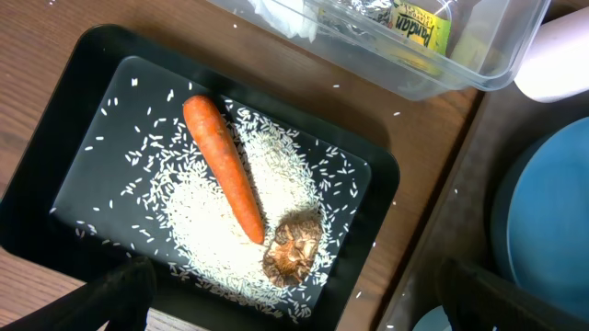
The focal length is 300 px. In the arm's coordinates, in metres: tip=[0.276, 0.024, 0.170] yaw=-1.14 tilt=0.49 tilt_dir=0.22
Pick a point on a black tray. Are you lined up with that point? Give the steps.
Black tray: pixel (115, 56)
Going straight down, the gripper lands at: (273, 206)
Error right in the image ≈ -0.138 m
Error up in the image ≈ 0.129 m
Image right, in the arm's axes = (cos(yaw), sin(yaw)) = (cos(-1.14), sin(-1.14)) = (0.418, -0.909)
Image up, in the arm's axes = (-sin(yaw), cos(yaw)) = (0.909, 0.418)
Move = error right × image right + error up × image up = -0.138 × (0.418, -0.909) + 0.129 × (0.909, 0.418) = (0.060, 0.179) m
New position = tip + move = (0.276, 0.024) + (0.060, 0.179) = (0.336, 0.203) m
Length of the move = √(0.060² + 0.179²) = 0.189 m
Lined up (within 0.02 m)? 0.189 ≥ 0.02, so no
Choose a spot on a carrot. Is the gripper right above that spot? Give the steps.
Carrot: pixel (203, 119)
Going straight down, the gripper lands at: (273, 206)
Error right in the image ≈ -0.058 m
Error up in the image ≈ 0.074 m
Image right, in the arm's axes = (cos(yaw), sin(yaw)) = (cos(-1.14), sin(-1.14)) = (0.418, -0.909)
Image up, in the arm's axes = (-sin(yaw), cos(yaw)) = (0.909, 0.418)
Move = error right × image right + error up × image up = -0.058 × (0.418, -0.909) + 0.074 × (0.909, 0.418) = (0.043, 0.084) m
New position = tip + move = (0.276, 0.024) + (0.043, 0.084) = (0.319, 0.108) m
Length of the move = √(0.043² + 0.084²) = 0.094 m
Lined up (within 0.02 m)? 0.094 ≥ 0.02, so no
